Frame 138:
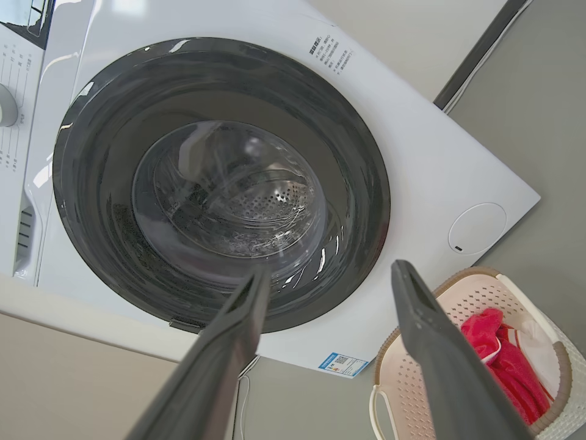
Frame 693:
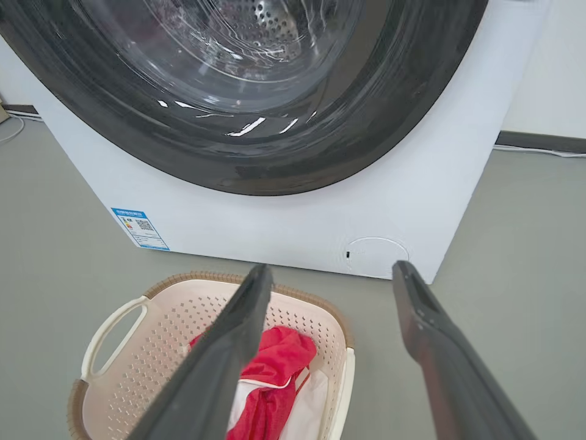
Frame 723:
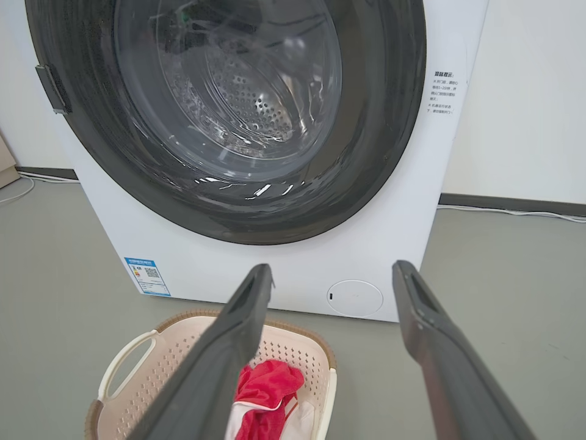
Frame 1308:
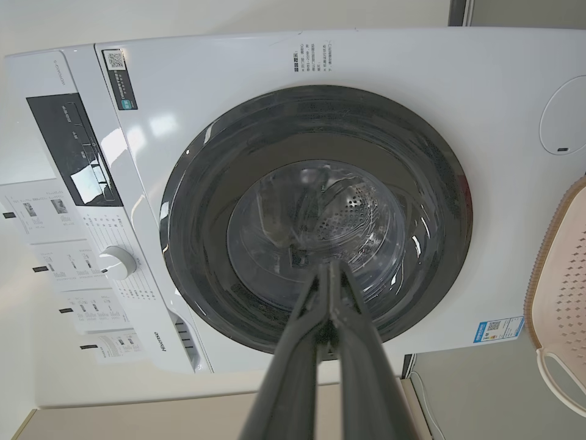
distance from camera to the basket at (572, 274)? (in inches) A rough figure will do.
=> 17
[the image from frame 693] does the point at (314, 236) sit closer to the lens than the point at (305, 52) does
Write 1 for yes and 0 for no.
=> 0
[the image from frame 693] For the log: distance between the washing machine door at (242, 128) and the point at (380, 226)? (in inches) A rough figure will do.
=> 10
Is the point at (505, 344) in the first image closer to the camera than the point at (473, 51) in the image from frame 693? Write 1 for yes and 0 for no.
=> 0
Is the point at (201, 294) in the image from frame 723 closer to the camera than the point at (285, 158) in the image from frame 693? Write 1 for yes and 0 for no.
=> 0
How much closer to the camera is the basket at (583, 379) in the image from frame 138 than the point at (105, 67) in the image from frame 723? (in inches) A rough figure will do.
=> 7
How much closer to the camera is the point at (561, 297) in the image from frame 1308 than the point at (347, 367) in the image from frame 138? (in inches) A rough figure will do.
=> 13
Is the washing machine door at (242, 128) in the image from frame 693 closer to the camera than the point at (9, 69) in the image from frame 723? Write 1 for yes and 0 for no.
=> 1
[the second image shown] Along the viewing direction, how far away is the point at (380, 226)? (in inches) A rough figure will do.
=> 18
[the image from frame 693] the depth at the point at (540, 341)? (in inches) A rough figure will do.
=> 18
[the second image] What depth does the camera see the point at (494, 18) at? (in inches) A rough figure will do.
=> 10
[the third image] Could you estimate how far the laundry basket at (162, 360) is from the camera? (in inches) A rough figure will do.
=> 20
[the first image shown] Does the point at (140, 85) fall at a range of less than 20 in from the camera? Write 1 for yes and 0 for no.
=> 1
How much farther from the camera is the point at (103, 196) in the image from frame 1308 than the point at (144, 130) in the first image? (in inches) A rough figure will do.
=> 3
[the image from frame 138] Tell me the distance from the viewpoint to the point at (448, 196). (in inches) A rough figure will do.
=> 21
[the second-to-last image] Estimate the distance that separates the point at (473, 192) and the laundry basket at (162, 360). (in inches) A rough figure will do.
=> 41
